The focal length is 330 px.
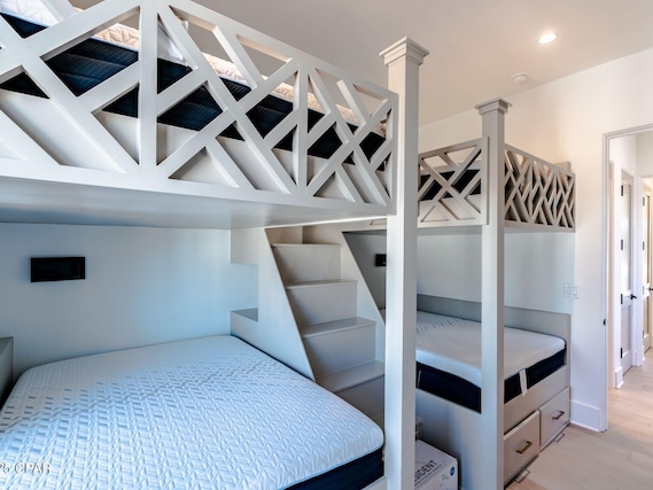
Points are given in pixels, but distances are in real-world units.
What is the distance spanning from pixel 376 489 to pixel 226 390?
2.20 ft

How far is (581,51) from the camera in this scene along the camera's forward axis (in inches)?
87.2

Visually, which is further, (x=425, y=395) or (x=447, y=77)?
(x=447, y=77)

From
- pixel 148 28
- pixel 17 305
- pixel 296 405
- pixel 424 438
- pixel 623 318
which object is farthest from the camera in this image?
pixel 623 318

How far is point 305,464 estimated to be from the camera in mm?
933

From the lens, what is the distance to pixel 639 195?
3421 mm

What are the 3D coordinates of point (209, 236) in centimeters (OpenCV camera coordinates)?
(-80, -6, 228)

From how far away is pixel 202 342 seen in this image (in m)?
2.07

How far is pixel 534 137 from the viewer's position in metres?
2.78

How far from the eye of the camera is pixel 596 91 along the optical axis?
241 cm

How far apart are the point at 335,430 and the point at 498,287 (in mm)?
1123

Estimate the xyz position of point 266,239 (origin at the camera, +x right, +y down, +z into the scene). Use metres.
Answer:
(-0.34, -0.03, 1.92)

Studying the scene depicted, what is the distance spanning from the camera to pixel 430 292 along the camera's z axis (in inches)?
131

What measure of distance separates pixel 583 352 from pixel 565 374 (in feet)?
0.70

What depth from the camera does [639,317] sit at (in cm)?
348

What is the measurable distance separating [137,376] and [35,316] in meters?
0.73

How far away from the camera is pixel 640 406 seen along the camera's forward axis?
103 inches

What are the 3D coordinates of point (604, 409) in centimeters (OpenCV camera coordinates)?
(203, 120, 234)

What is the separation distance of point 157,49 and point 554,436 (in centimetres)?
308

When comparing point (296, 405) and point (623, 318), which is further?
point (623, 318)

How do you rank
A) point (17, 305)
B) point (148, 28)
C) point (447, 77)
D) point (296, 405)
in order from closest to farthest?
1. point (148, 28)
2. point (296, 405)
3. point (17, 305)
4. point (447, 77)

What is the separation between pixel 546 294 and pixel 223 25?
113 inches

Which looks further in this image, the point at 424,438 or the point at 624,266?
the point at 624,266
